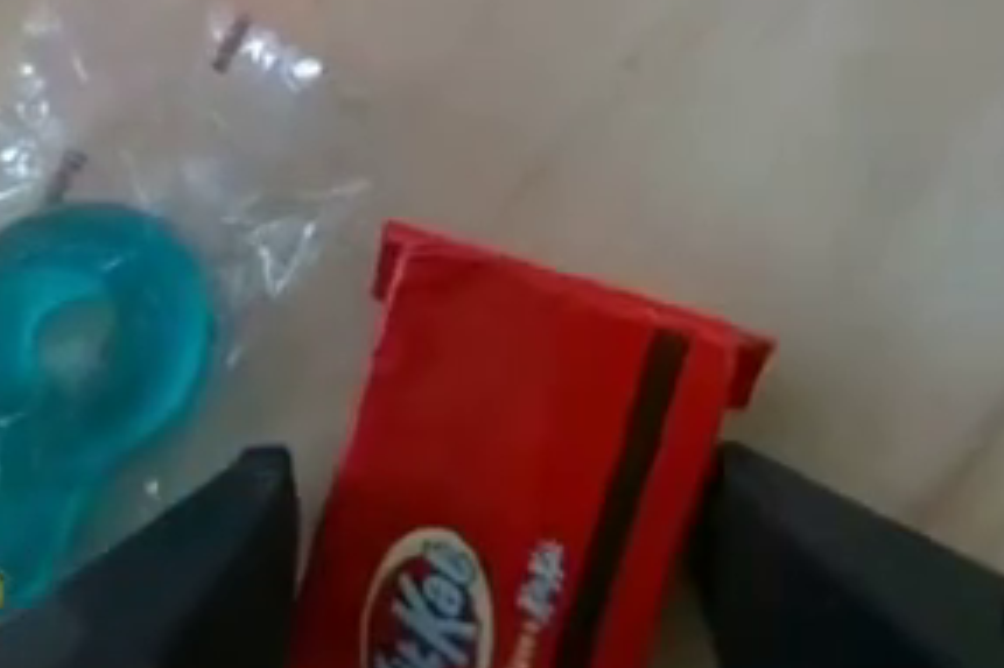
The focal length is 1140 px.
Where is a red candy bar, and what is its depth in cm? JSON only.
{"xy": [554, 389], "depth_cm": 8.9}
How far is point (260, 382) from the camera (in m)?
0.110
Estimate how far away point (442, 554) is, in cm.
9.1
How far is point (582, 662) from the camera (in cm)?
8.8
